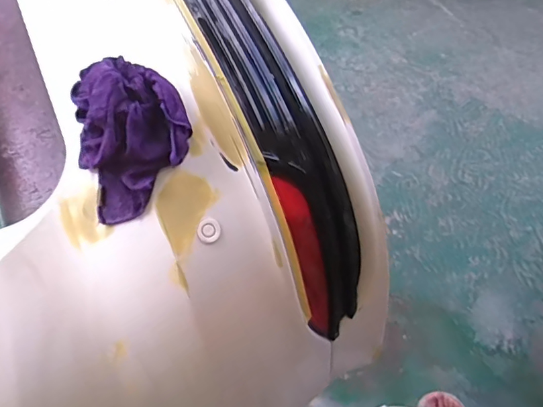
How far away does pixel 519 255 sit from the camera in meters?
1.58

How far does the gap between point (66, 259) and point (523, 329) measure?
1.40 m

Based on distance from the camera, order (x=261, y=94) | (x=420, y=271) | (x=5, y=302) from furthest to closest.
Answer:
(x=420, y=271)
(x=261, y=94)
(x=5, y=302)

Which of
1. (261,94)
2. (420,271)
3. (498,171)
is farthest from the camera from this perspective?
(498,171)

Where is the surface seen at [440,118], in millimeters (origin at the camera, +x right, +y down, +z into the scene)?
(718, -365, 1923)

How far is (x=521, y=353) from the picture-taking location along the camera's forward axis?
140.1cm

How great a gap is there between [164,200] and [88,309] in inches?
6.50

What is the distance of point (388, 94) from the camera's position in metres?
2.01

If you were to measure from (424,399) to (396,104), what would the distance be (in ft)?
3.92

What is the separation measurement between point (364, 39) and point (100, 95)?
1.91m

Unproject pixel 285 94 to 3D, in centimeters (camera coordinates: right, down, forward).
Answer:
(2.1, -16.4, 67.4)

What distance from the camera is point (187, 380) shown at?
61.5cm

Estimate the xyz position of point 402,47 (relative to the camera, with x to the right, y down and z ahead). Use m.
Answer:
(0.629, -0.753, 2.167)

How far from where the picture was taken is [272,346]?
2.110ft

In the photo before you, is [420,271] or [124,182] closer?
[124,182]

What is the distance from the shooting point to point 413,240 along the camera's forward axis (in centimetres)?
162.9

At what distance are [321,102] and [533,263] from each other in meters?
1.24

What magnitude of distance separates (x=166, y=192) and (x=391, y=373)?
3.419 ft

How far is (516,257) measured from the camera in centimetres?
157.9

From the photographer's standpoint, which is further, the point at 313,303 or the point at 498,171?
the point at 498,171

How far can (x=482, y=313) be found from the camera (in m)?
1.48

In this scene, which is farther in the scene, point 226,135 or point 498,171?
point 498,171

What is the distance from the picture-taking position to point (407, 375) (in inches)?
53.21
